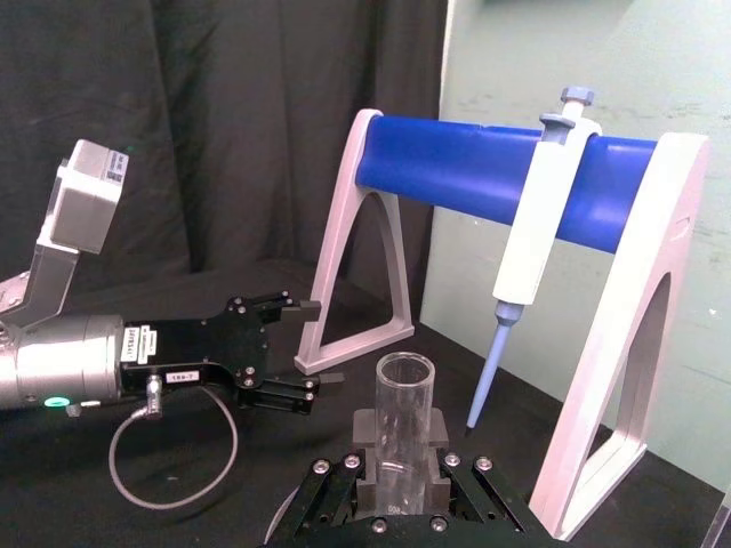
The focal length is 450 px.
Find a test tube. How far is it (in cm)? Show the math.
Pixel: (404, 373)
Endpoints: (376, 432), (429, 435)
Size in pixels = sqrt((429 - 376)**2 + (435 - 432)**2) = 53 px
True size ~ 1.6 cm
Distance = focal length * true size / size in pixels = 450 * 1.6 / 53 = 13.6 cm
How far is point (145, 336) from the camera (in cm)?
31.5
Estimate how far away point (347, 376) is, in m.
0.506
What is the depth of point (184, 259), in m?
0.748
